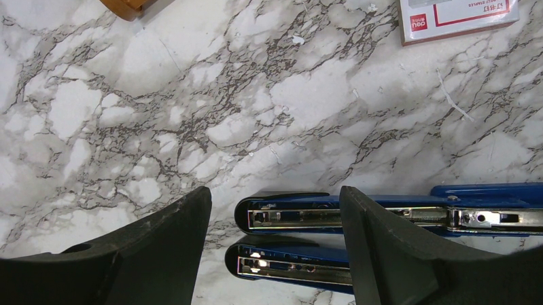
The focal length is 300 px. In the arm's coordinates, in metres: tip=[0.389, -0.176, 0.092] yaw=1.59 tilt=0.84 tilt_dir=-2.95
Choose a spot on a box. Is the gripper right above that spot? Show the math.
Box: pixel (441, 13)
Where the gripper would land: (298, 176)
Offset right in the picture ≈ 0.095 m
Offset up in the picture ≈ 0.109 m
Picture right, in the arm's axes = (cos(yaw), sin(yaw)) = (cos(1.59), sin(1.59)) = (-0.019, 1.000)
Picture up, in the arm's axes = (-sin(yaw), cos(yaw)) = (-1.000, -0.019)
Move = offset right × picture right + offset up × picture up = 0.095 × (-0.019, 1.000) + 0.109 × (-1.000, -0.019) = (-0.111, 0.093) m
Goal = tip + move = (0.389, -0.176) + (-0.111, 0.093) = (0.278, -0.083) m
Length of the move = √((-0.111)² + 0.093²) = 0.145 m
Lined up (within 0.02 m)? 0.145 ≥ 0.02, so no
